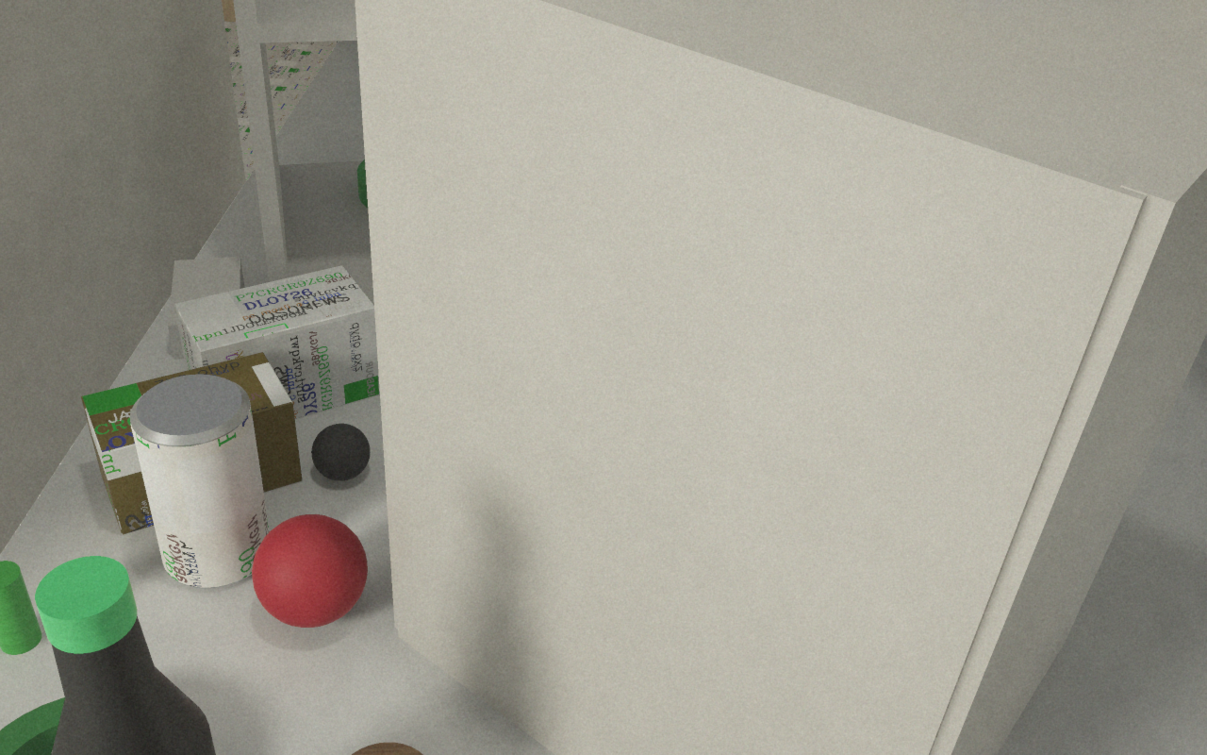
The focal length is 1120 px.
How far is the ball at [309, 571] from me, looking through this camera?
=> 0.635 metres
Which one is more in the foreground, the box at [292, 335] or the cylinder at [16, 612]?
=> the cylinder
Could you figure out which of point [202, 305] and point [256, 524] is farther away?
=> point [202, 305]
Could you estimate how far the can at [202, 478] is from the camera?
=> 0.638 metres
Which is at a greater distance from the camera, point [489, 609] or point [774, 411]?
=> point [489, 609]
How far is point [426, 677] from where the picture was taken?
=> 0.650 metres
